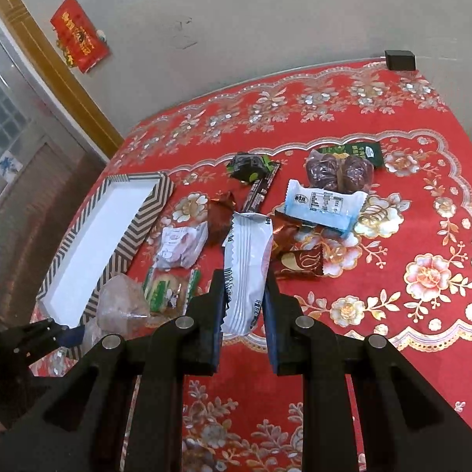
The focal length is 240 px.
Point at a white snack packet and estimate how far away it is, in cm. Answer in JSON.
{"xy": [250, 237], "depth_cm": 10.3}
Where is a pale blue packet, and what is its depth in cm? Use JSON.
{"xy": [330, 209], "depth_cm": 21.9}
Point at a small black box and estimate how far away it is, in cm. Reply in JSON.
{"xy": [397, 59], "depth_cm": 33.4}
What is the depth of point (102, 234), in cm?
41.0
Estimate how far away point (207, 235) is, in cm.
29.1
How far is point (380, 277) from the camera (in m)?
0.188
